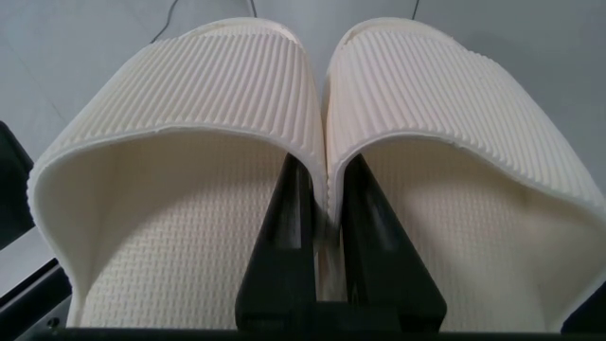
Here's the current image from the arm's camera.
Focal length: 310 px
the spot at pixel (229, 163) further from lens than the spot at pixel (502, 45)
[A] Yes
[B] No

B

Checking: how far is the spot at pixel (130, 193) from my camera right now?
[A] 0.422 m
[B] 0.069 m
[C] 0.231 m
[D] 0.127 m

D

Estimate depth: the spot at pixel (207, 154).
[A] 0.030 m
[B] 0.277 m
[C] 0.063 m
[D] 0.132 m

D

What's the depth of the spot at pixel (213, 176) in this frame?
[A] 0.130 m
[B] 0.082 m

A

